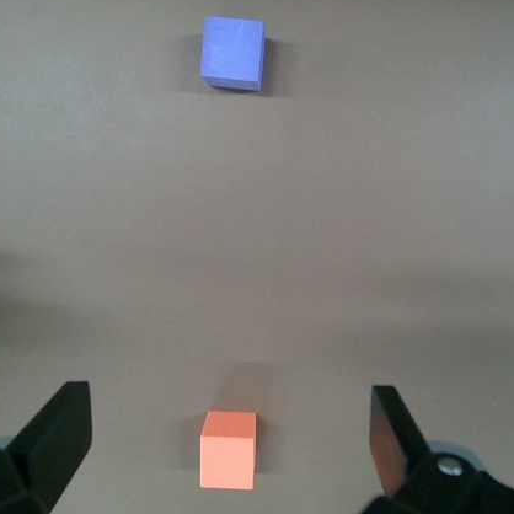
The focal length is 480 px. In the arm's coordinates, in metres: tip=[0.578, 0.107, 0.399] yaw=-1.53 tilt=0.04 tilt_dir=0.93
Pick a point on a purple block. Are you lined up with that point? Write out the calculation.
Purple block: pixel (231, 52)
Spot straight below the gripper: (265, 241)
Offset right in the image ≈ -0.030 m
Offset up in the image ≈ 0.201 m
Image right, in the arm's axes = (cos(yaw), sin(yaw)) = (cos(-1.53), sin(-1.53)) = (0.041, -0.999)
Image up, in the arm's axes = (-sin(yaw), cos(yaw)) = (0.999, 0.041)
Move = offset right · image right + offset up · image up = -0.030 · (0.041, -0.999) + 0.201 · (0.999, 0.041) = (0.200, 0.038) m
Goal = tip + move = (0.578, 0.107) + (0.200, 0.038) = (0.778, 0.145) m
Length of the move = √(0.200² + 0.038²) = 0.204 m
Lined up (within 0.02 m)? 0.204 ≥ 0.02, so no
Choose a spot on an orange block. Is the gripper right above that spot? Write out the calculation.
Orange block: pixel (229, 450)
Spot straight below the gripper: (265, 241)
Offset right in the image ≈ -0.041 m
Offset up in the image ≈ -0.232 m
Image right, in the arm's axes = (cos(yaw), sin(yaw)) = (cos(-1.53), sin(-1.53)) = (0.041, -0.999)
Image up, in the arm's axes = (-sin(yaw), cos(yaw)) = (0.999, 0.041)
Move = offset right · image right + offset up · image up = -0.041 · (0.041, -0.999) + (-0.232) · (0.999, 0.041) = (-0.233, 0.031) m
Goal = tip + move = (0.578, 0.107) + (-0.233, 0.031) = (0.345, 0.138) m
Length of the move = √((-0.233)² + 0.031²) = 0.235 m
Lined up (within 0.02 m)? 0.235 ≥ 0.02, so no
